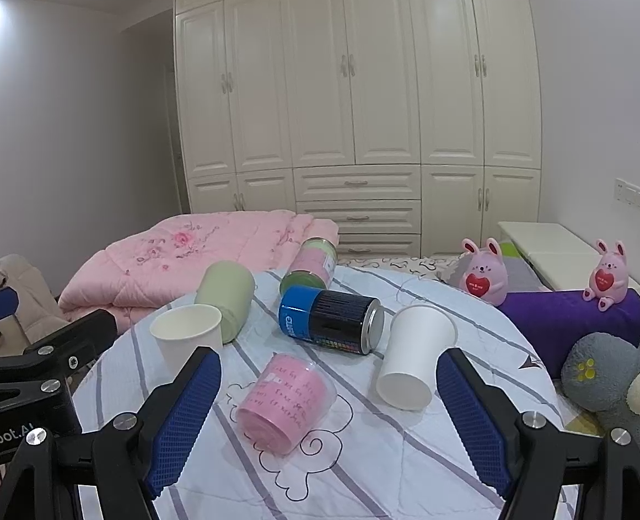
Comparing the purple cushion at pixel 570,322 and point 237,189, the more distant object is point 237,189.
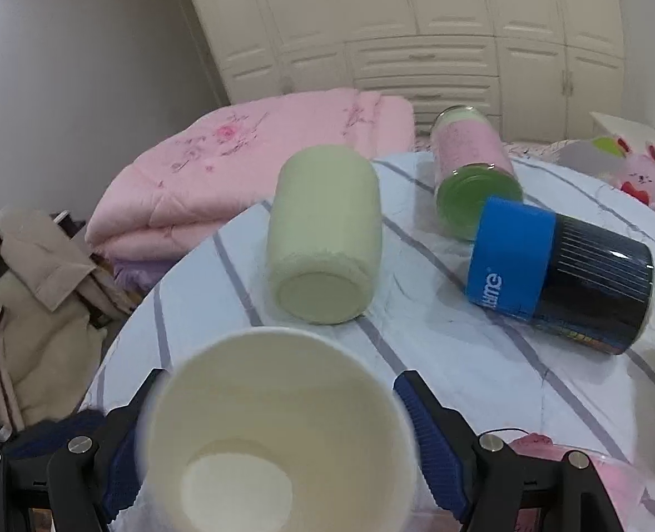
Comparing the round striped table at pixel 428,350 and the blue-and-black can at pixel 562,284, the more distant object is the round striped table.
